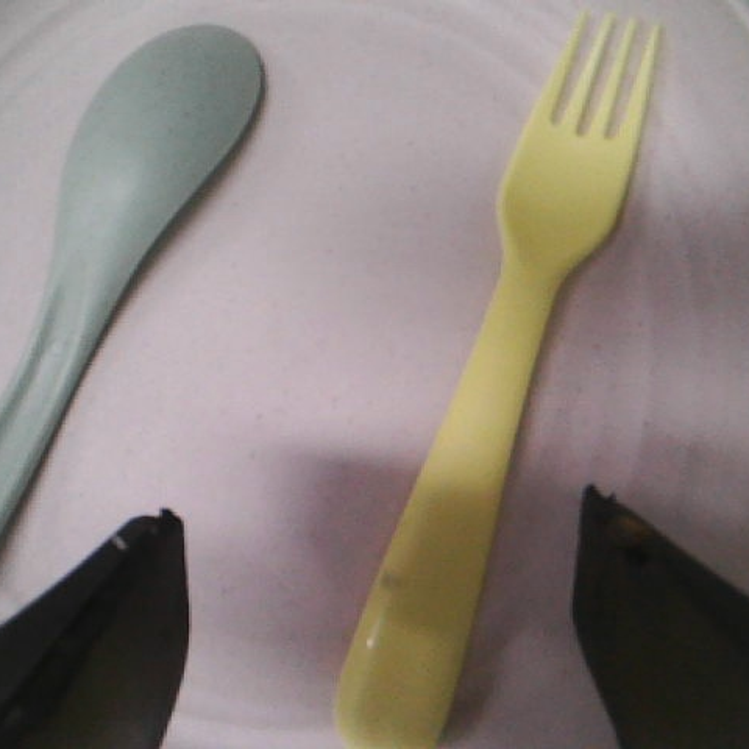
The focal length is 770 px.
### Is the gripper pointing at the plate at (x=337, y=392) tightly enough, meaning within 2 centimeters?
Yes.

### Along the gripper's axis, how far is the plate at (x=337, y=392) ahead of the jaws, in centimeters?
About 6.0 centimeters.

